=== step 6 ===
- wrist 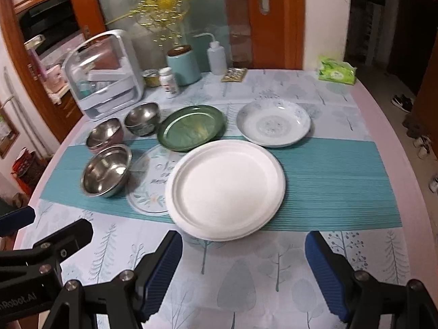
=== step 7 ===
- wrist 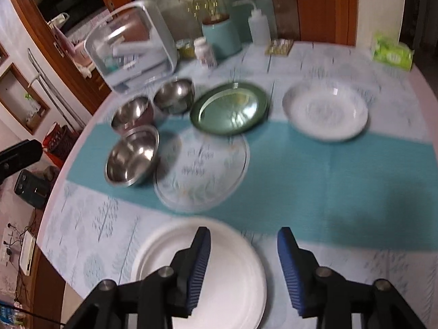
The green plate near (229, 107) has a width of 7 inches.
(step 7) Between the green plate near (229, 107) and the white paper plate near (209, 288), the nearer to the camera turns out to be the white paper plate.
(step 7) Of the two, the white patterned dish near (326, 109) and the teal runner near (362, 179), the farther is the white patterned dish.
